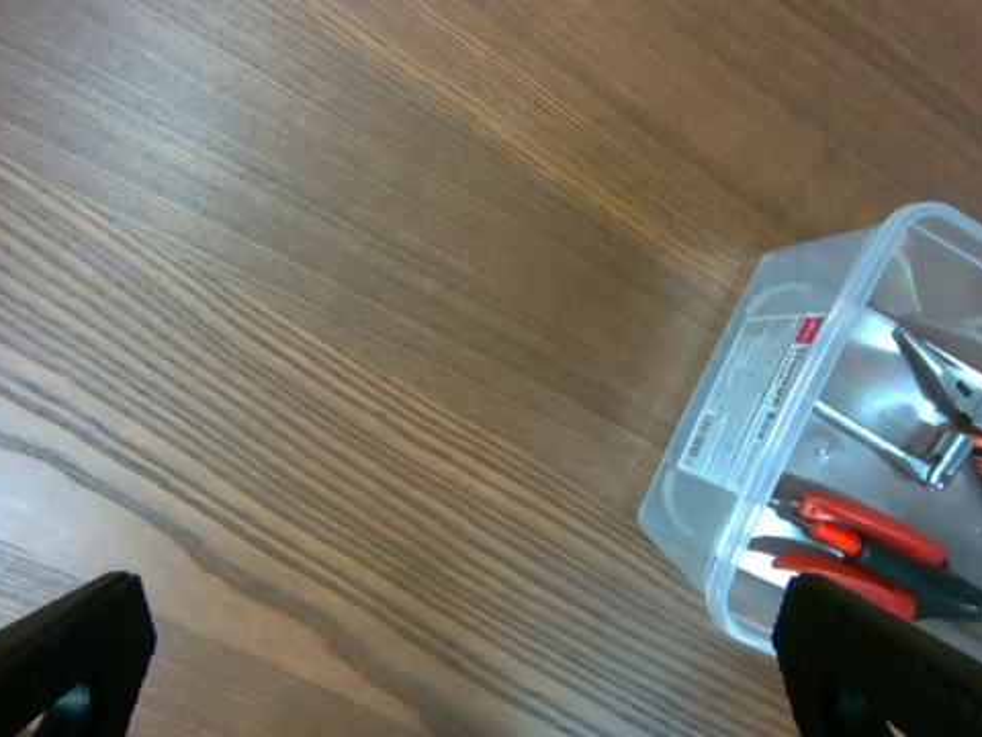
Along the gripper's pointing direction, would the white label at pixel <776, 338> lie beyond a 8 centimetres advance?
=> Yes.
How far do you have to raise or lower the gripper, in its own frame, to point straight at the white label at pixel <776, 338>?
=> Down: 4.1 centimetres.
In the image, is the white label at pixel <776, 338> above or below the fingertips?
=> Above.
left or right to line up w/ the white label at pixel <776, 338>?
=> Right.
